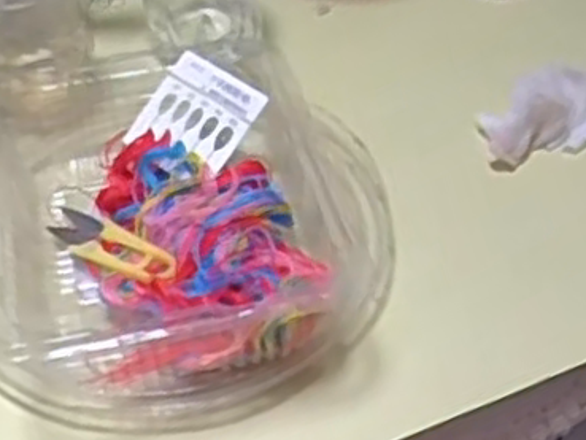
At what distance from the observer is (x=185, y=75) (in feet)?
1.93

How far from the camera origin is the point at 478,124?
609 millimetres

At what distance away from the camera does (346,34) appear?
0.69 meters

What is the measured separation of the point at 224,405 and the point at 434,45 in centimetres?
30.5

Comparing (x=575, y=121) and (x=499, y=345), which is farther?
(x=575, y=121)

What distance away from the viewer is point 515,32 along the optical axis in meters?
0.68

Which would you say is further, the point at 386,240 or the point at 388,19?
the point at 388,19

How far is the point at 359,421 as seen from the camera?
48.9 cm

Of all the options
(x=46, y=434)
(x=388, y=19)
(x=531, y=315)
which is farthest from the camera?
(x=388, y=19)

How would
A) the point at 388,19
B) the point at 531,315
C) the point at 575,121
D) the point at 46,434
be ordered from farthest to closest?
the point at 388,19 → the point at 575,121 → the point at 531,315 → the point at 46,434

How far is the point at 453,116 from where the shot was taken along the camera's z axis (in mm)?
624

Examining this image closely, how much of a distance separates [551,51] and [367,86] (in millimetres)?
123

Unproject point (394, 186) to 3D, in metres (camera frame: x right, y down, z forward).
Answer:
(0.057, -0.019, 0.575)

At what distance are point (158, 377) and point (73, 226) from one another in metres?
0.12

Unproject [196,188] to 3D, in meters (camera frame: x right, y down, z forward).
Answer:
(-0.051, -0.017, 0.546)

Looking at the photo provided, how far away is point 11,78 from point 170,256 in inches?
6.05

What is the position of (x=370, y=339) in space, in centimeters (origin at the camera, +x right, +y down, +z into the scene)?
(3.9, 5.9, 51.5)

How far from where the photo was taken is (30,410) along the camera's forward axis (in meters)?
0.49

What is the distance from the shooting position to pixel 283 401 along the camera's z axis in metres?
0.49

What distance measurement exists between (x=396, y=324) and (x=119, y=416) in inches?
5.63

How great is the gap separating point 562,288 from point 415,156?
11.4cm

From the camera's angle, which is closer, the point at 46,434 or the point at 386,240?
the point at 46,434

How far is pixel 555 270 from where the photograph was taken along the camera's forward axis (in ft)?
1.84
